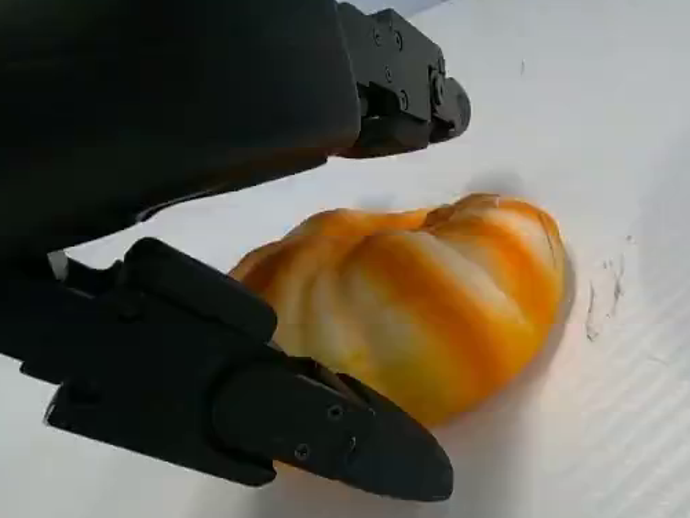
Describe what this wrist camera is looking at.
A black robotic gripper reaches in from the left, with its two fingers open around a puffy, ridged orange and cream object that looks like a bread roll. The object rests on a white surface that has a few small dark marks on it.

I need to know: is the bread seen at [431, 301] nearer the camera than the point at [346, 174] is? Return a boolean.
True

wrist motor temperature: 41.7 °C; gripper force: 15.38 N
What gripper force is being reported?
The gripper force is 15.38 N.

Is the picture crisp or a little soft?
A little soft

Let me know the depth of the point at [306, 492].
143 mm

am i right that the point at [632, 427] is further from camera than the point at [236, 226]
Return a boolean.
False

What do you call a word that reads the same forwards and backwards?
A palindrome

